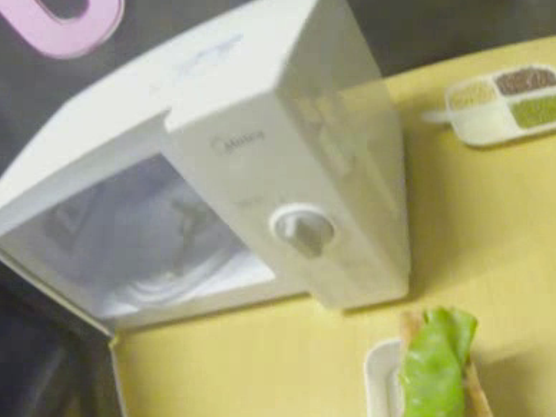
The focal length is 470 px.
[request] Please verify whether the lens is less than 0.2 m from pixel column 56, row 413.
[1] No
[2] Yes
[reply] [1]
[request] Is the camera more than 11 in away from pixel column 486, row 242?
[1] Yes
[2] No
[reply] [1]
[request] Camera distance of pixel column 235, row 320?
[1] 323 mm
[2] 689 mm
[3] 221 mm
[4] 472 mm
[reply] [4]
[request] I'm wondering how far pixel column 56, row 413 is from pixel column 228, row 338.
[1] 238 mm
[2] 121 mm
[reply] [1]
